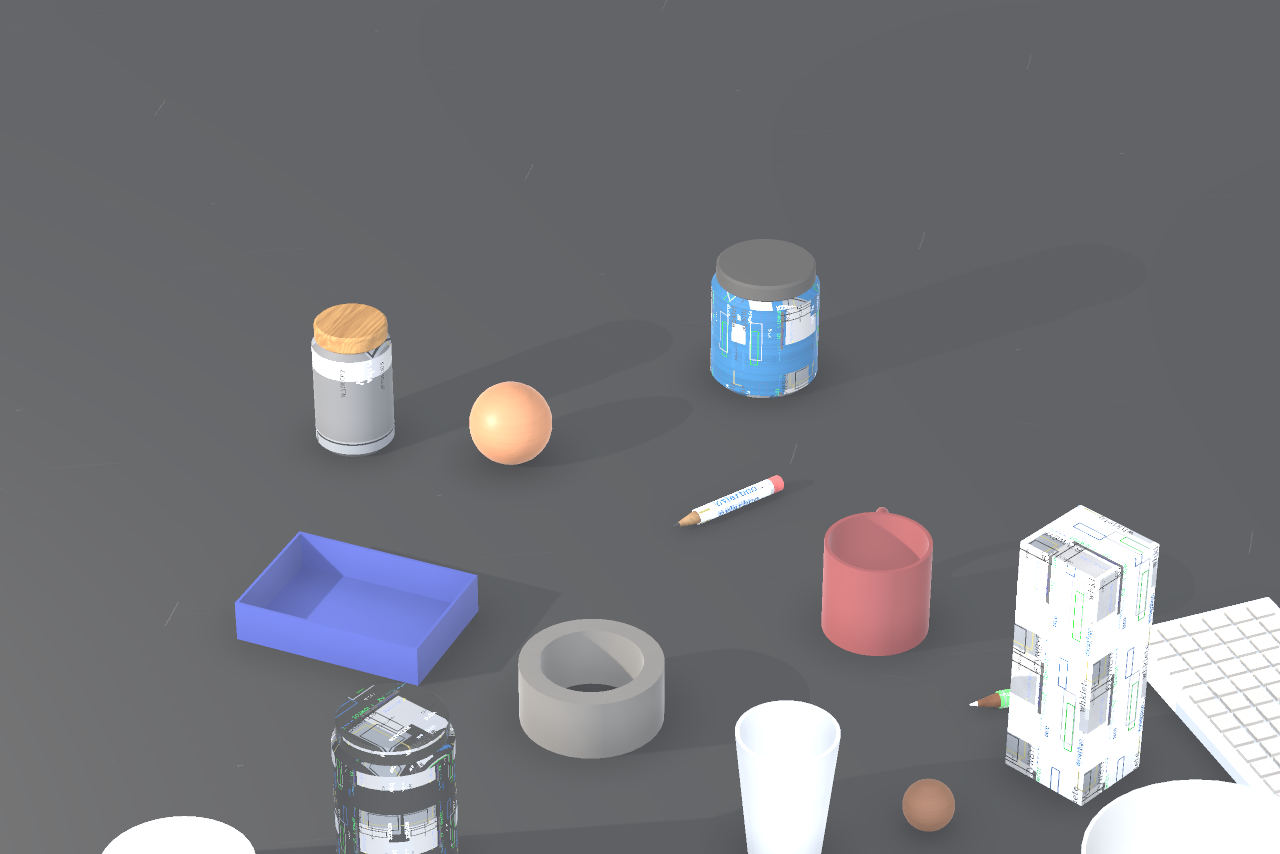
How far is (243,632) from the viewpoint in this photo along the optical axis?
9.148 feet

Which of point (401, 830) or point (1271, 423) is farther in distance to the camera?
point (1271, 423)

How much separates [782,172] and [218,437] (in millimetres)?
657

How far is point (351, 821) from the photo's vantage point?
248.1cm

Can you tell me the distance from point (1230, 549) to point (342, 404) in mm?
711

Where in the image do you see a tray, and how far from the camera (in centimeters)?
(357,607), 282.4 centimeters

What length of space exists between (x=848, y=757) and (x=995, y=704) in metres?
0.12

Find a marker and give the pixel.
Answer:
(733, 501)

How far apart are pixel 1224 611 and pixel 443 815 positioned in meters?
0.66

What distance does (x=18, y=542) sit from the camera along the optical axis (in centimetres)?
290.3

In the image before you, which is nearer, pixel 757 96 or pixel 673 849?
pixel 673 849

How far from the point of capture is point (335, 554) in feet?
9.36

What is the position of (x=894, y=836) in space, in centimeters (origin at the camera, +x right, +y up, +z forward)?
(17.7, -28.5, 259.6)

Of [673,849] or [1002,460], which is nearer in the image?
[673,849]

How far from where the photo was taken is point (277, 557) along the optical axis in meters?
2.83

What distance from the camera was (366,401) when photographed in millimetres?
2976

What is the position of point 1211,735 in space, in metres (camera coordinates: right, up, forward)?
(0.410, -0.221, 2.672)

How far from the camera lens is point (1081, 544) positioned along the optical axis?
2559mm

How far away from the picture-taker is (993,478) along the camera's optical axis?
2.98 metres
